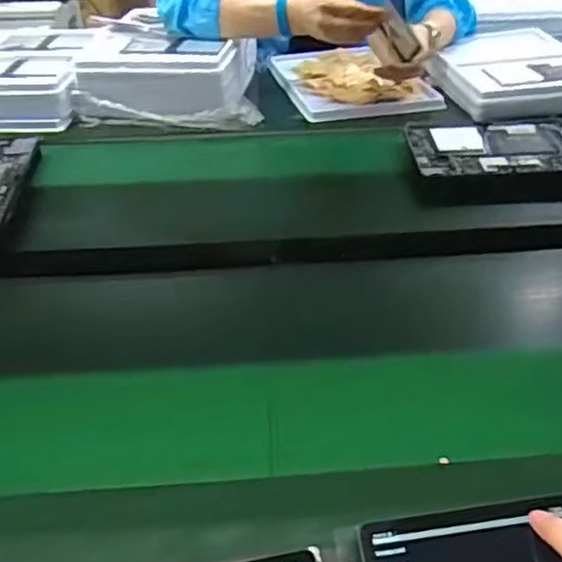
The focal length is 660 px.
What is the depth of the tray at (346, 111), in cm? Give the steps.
Edges: (268, 64), (446, 107)
Physical span ≈ 33.8 cm
Span in pixels = √((446 - 268)² + (107 - 64)²) = 183 px
Depth = focal length × physical span / span in pixels = 660 × 33.8 / 183 = 121.9 cm
